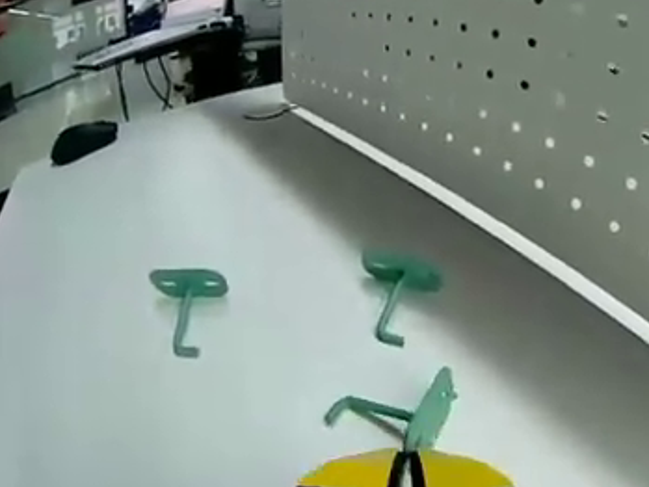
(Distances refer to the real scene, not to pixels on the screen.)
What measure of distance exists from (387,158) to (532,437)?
25.9 centimetres

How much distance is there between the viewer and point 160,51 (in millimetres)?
589

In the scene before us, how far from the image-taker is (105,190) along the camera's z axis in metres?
0.34

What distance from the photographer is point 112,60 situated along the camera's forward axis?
0.51 meters

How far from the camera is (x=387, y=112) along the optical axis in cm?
30.2

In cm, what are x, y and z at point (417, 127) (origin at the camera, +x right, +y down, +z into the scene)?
(6.6, -8.7, 27.7)

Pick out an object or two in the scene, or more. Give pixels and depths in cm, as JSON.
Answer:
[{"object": "table", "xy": [97, 443], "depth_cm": 13.7}]

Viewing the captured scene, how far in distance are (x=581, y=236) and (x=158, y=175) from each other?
1.137ft

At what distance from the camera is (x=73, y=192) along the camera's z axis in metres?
0.34

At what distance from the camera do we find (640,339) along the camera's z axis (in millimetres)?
156

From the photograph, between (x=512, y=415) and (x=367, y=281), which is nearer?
(x=512, y=415)

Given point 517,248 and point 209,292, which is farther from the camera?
point 517,248

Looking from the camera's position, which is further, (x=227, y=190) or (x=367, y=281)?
(x=227, y=190)

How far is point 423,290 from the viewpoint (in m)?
0.20

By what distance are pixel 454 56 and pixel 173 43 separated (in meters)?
0.54

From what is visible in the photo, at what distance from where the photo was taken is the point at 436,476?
0.08 meters

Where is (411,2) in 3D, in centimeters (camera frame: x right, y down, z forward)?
(5.3, -17.0, 23.5)

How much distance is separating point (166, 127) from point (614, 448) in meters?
0.54
